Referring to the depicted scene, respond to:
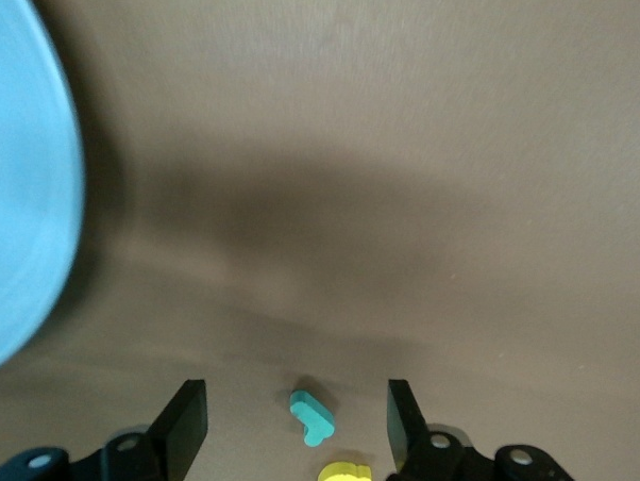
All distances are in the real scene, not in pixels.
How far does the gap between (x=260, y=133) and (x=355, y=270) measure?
6.7cm

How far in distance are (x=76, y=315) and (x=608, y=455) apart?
0.271 meters

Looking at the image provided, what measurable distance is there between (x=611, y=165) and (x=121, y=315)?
0.211 meters

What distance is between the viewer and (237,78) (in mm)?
147

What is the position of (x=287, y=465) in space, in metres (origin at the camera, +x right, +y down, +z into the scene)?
(-0.016, 0.113, 0.207)

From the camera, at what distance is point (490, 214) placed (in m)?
0.168

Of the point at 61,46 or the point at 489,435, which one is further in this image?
the point at 489,435

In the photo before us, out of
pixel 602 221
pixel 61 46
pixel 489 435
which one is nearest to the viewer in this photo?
pixel 61 46

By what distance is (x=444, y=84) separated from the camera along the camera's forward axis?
0.151 meters

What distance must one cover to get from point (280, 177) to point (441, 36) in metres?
0.077

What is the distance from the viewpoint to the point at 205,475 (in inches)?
8.14

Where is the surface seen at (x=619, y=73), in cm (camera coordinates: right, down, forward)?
(11.2, -6.2, 15.2)

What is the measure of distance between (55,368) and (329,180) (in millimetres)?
147

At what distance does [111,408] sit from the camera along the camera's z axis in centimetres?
19.0

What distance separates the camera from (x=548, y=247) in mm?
174

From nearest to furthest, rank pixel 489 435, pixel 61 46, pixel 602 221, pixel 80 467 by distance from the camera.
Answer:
pixel 80 467, pixel 61 46, pixel 602 221, pixel 489 435

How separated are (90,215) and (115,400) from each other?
8.9 centimetres

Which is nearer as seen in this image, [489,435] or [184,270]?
[184,270]

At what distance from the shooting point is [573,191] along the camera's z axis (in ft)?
0.545

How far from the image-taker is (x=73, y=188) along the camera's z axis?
14.2 cm

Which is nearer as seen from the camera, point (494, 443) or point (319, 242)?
point (319, 242)

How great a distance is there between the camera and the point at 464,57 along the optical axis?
14.8cm

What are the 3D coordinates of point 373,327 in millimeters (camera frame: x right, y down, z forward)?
(24, 38, 182)
